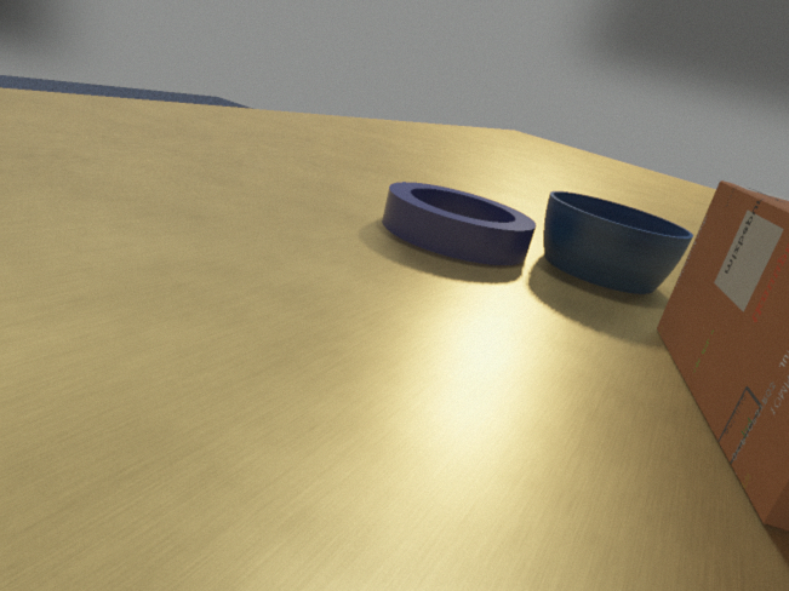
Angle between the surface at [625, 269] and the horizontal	75 deg
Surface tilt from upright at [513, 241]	0 deg
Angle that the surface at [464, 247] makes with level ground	90 deg
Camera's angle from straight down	69 deg
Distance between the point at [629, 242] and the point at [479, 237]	9.6 cm
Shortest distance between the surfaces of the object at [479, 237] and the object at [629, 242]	0.8 cm
